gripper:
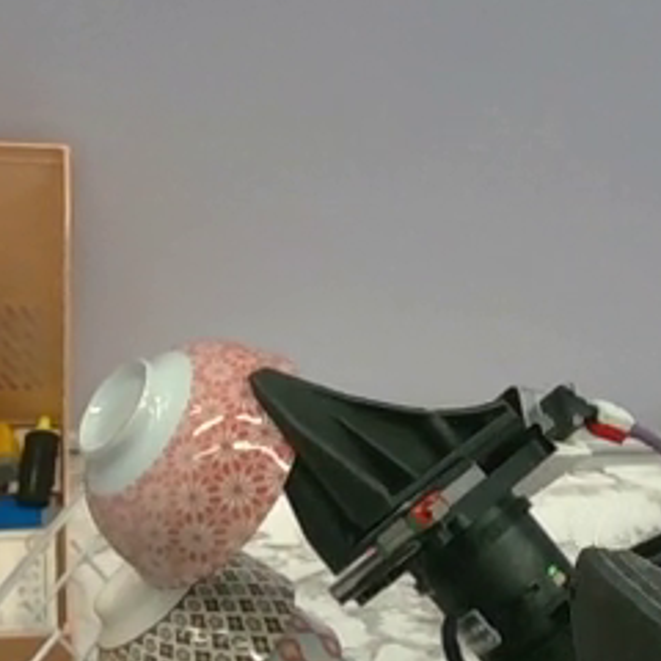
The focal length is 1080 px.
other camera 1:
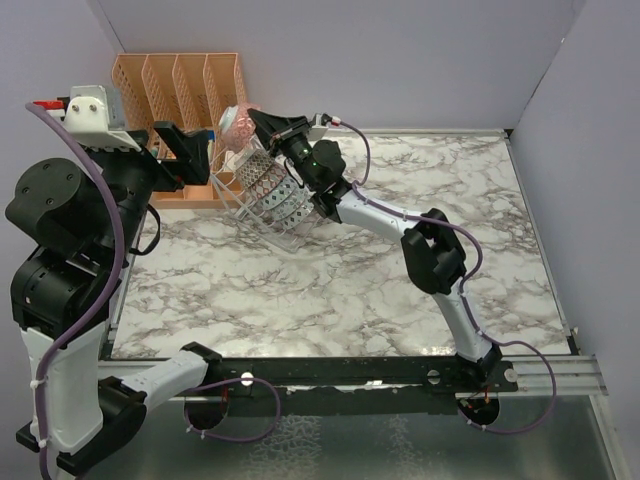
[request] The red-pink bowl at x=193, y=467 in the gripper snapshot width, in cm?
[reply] 8.9 centimetres
